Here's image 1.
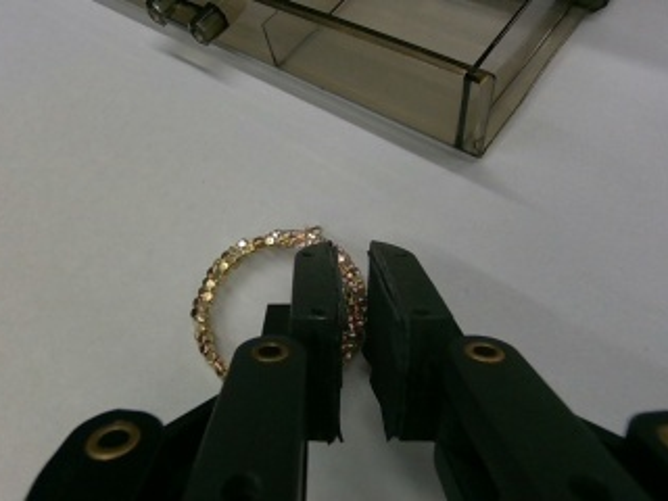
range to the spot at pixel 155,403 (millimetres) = 111
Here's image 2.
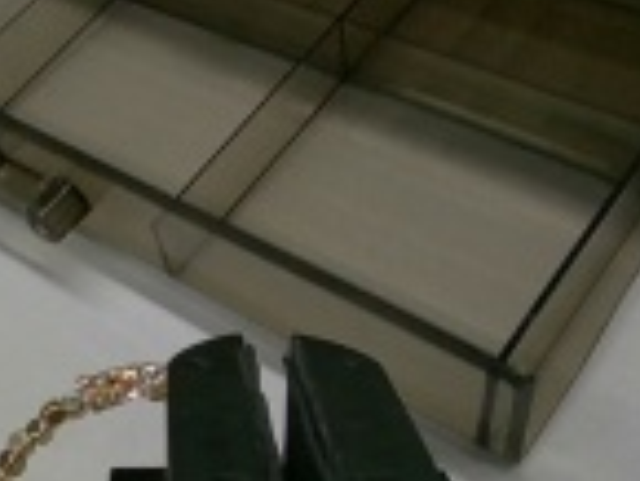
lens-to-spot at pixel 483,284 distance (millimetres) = 195
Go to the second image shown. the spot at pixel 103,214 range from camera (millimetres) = 196
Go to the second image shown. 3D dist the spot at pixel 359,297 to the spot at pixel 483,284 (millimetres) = 44
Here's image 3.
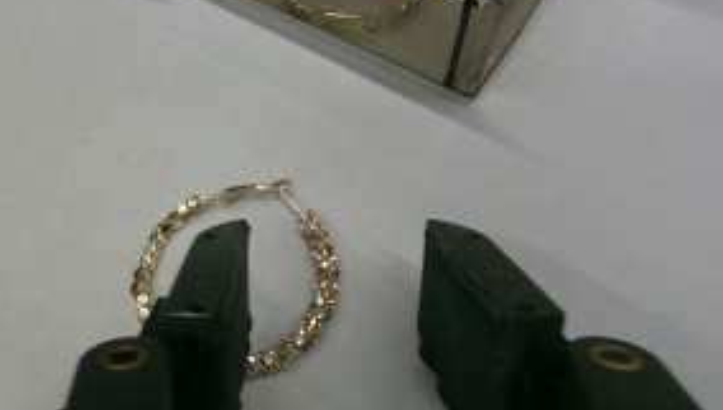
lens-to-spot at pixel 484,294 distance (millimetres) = 75
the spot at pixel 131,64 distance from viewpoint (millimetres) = 144
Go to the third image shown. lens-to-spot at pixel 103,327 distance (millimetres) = 110
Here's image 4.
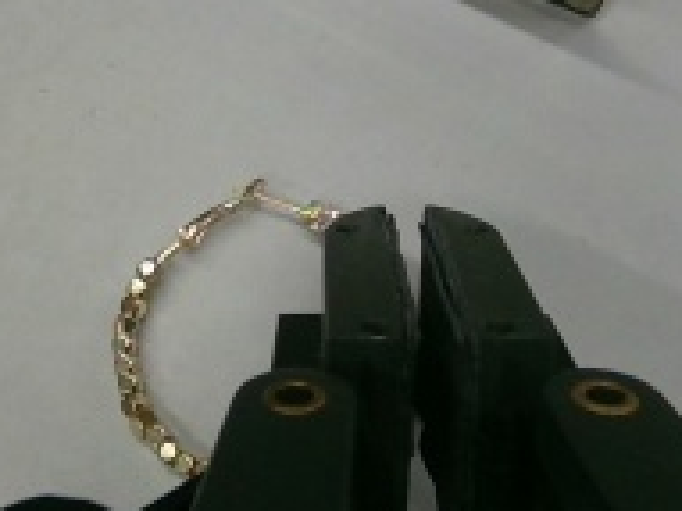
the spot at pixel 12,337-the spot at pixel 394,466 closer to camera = spot at pixel 394,466
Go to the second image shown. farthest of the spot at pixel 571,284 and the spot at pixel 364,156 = spot at pixel 364,156
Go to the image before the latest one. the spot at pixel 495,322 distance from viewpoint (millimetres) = 71
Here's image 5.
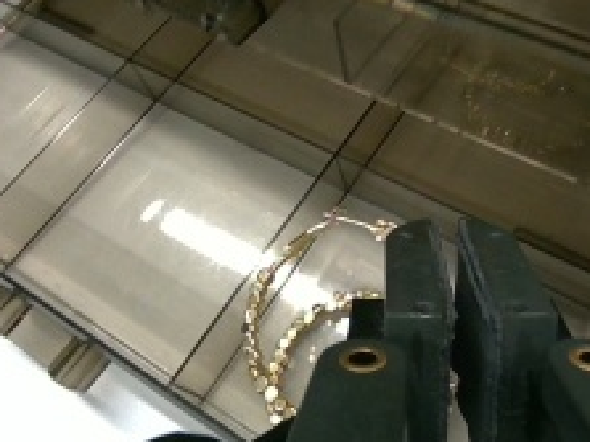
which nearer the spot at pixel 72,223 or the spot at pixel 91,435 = spot at pixel 91,435
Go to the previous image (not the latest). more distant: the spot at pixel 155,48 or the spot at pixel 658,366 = spot at pixel 155,48
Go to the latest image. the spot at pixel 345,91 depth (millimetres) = 170
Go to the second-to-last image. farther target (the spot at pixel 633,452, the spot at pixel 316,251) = spot at pixel 316,251
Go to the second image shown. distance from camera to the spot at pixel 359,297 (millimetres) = 159
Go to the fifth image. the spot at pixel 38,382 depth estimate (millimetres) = 153
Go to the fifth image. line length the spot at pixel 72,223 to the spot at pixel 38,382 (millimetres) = 45
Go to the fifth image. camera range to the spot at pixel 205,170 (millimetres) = 174
